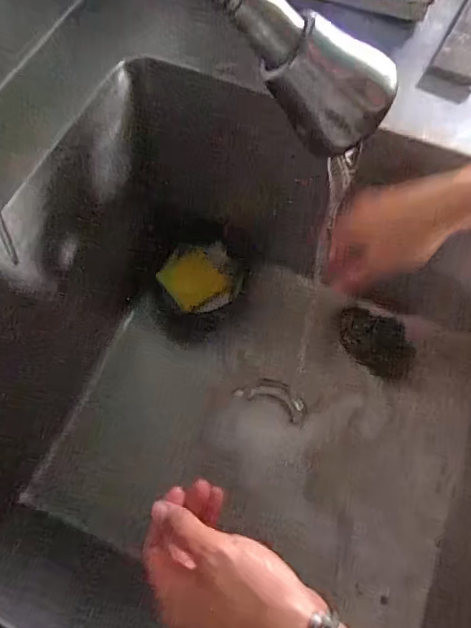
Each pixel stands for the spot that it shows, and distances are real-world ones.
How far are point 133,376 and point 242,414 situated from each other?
6.01 inches

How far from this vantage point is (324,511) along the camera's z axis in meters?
0.55

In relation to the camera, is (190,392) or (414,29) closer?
(414,29)

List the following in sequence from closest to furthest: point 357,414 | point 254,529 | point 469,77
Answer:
point 469,77 → point 254,529 → point 357,414

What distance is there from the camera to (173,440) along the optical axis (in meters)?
0.59

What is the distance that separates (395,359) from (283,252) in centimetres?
20.6

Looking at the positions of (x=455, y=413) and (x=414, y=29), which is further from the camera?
(x=455, y=413)

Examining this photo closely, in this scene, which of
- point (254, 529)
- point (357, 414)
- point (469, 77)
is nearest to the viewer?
point (469, 77)

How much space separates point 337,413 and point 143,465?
0.26 meters

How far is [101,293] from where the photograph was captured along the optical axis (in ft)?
1.90

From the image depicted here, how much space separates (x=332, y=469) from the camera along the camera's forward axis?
22.90 inches

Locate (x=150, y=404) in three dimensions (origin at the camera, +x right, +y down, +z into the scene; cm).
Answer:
(-11.1, 11.9, 60.6)

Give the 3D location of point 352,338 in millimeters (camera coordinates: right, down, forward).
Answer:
(161, 34, 635)

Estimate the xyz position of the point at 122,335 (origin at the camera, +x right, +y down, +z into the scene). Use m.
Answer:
(-0.148, 0.028, 0.607)

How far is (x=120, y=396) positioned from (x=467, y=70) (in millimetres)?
518

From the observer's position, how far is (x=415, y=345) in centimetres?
60.6

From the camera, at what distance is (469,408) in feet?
1.85

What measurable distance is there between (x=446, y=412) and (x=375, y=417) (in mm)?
85

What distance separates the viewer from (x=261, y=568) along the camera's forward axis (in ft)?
0.85

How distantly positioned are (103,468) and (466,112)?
53.1 centimetres

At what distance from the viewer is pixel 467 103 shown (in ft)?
1.41

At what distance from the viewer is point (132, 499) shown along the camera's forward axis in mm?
542

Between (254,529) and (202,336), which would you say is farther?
(202,336)
